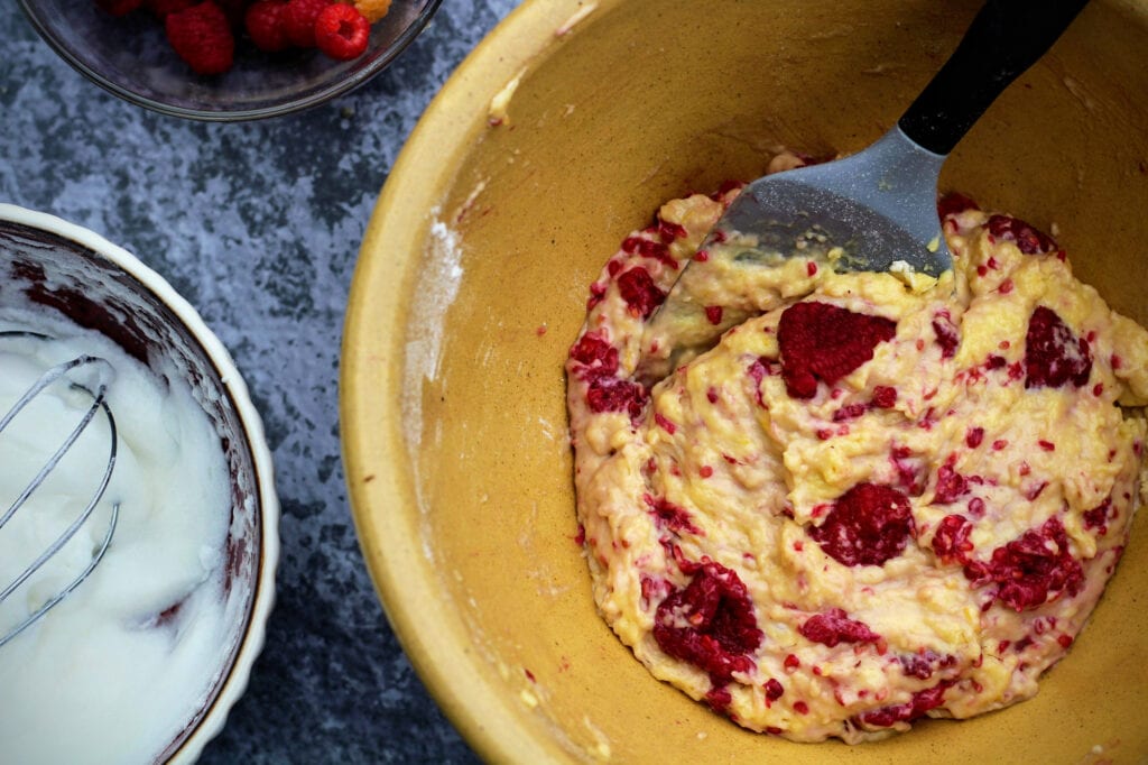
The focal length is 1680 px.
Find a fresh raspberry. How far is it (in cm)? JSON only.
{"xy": [710, 624], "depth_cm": 36.7}
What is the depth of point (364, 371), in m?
0.34
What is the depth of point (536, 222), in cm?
37.3
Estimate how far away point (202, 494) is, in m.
0.40
